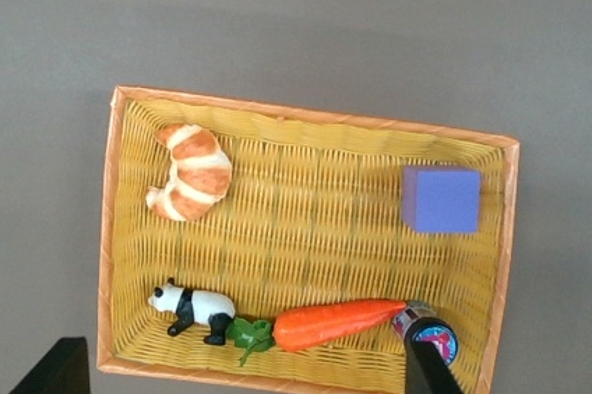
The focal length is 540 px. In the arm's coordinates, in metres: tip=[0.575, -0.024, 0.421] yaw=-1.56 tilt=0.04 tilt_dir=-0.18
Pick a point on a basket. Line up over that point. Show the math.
Basket: at (309, 231)
Spot straight below the gripper: (269, 206)
Gap right in the image ≈ 0.042 m
Gap up in the image ≈ -0.027 m
Image right, in the arm's axes = (cos(yaw), sin(yaw)) = (cos(-1.56), sin(-1.56)) = (0.011, -1.000)
Image up, in the arm's axes = (-sin(yaw), cos(yaw)) = (1.000, 0.011)
Move = gap right · image right + gap up · image up = 0.042 · (0.011, -1.000) + (-0.027) · (1.000, 0.011) = (-0.027, -0.042) m
Target = tip + move = (0.575, -0.024) + (-0.027, -0.042) = (0.548, -0.066) m
Length of the move = √((-0.027)² + (-0.042)²) = 0.050 m
Lined up before moving (within 0.02 m)? 0.050 ≥ 0.02, so no
